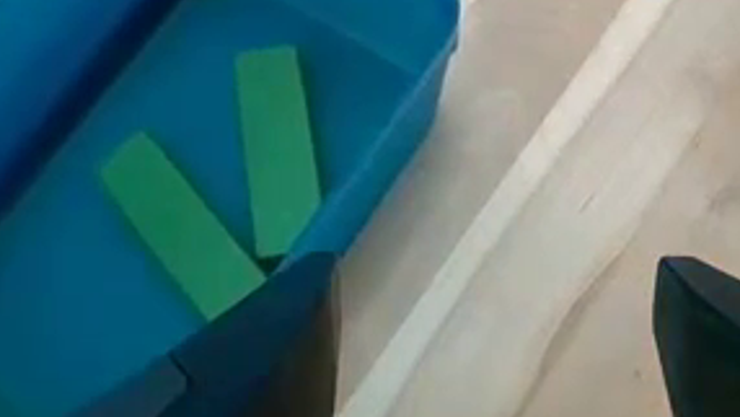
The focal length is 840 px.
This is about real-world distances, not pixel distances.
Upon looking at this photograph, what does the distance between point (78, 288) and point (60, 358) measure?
0.077ft

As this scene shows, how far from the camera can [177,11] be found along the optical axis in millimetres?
317

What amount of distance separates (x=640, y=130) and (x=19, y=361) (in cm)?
22.4

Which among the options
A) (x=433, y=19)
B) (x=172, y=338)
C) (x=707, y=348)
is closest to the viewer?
(x=707, y=348)

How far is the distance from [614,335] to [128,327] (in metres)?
0.160

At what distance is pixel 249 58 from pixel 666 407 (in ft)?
0.588

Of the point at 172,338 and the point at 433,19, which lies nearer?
the point at 433,19

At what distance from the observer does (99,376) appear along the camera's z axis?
0.929 ft

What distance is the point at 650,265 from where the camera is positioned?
27.3 centimetres

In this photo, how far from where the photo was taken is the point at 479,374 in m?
0.271

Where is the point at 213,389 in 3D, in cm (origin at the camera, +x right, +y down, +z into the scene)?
(-1.3, 1.5, 7.0)

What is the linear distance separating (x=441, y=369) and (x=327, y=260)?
0.177 metres

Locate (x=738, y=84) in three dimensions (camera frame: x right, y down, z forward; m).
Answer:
(0.129, -0.044, 0.286)

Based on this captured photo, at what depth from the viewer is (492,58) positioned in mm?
300

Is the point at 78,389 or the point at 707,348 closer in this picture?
the point at 707,348

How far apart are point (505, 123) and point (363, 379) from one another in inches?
3.94

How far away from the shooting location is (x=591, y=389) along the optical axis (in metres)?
0.265

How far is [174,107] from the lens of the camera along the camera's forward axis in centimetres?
30.7

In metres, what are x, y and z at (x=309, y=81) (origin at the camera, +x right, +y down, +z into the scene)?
(-0.022, -0.046, 0.304)

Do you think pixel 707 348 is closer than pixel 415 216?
Yes

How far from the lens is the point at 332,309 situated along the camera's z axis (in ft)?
0.313

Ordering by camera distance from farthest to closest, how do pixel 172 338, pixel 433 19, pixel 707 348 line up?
pixel 172 338 → pixel 433 19 → pixel 707 348

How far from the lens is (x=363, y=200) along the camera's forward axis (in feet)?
0.853
